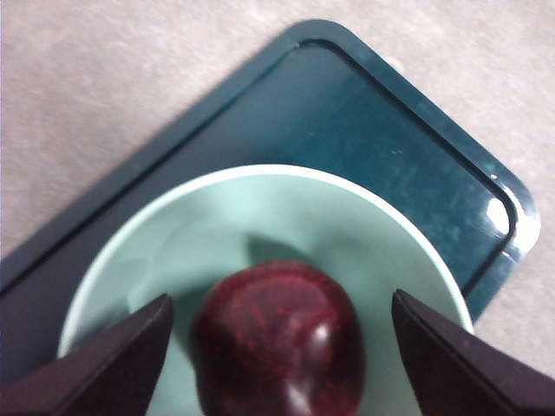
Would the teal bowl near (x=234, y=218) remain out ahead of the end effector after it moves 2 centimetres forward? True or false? true
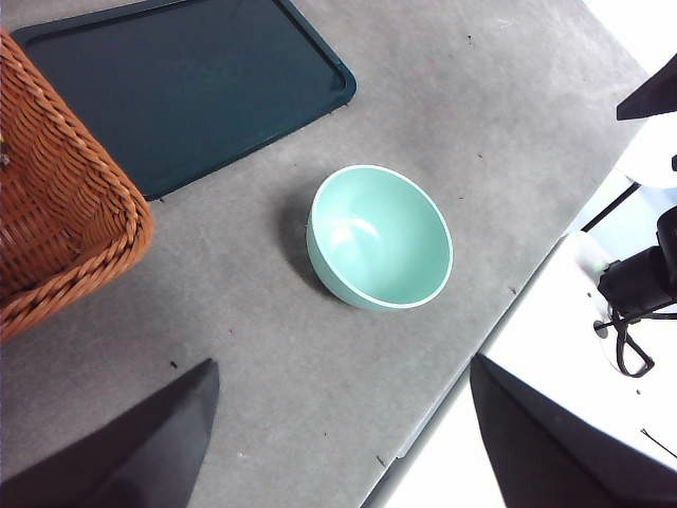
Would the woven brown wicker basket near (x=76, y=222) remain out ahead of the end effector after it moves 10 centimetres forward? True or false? true
